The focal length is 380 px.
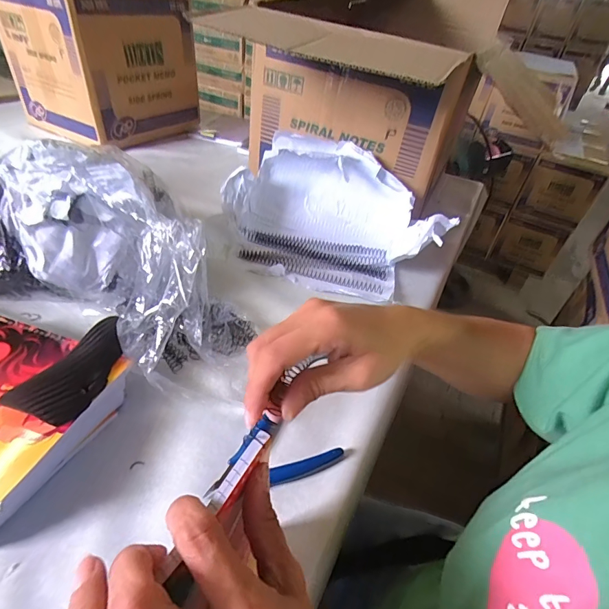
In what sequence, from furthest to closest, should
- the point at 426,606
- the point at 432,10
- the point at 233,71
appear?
the point at 233,71 > the point at 432,10 > the point at 426,606

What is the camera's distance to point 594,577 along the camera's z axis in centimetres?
19.6

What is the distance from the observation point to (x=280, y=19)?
54.7cm

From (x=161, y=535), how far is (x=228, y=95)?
202.8cm

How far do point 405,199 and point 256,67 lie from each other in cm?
31.8

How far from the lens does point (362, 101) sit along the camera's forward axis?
57.5 centimetres

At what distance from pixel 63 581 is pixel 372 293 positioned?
438mm

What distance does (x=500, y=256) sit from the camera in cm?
192.8

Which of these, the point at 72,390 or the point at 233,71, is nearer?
the point at 72,390

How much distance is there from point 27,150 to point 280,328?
1.266ft

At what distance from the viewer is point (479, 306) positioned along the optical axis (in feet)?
6.744

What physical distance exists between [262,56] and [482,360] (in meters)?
0.549

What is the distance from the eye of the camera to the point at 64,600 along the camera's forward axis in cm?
26.6

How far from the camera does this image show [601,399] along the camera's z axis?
0.268 meters

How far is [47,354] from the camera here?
0.364 meters

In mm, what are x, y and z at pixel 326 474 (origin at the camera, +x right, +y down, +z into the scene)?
(20, 154, 348)

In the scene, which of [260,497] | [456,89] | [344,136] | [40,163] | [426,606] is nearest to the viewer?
[260,497]

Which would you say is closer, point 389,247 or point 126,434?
point 126,434

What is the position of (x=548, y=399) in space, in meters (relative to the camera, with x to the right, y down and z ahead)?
(0.195, 0.076, 0.308)

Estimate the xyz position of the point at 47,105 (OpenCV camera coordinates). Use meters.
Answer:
(-0.567, -0.440, 0.848)

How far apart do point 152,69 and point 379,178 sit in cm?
59.5

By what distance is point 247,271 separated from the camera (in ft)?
1.872

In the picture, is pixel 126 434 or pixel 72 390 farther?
pixel 126 434
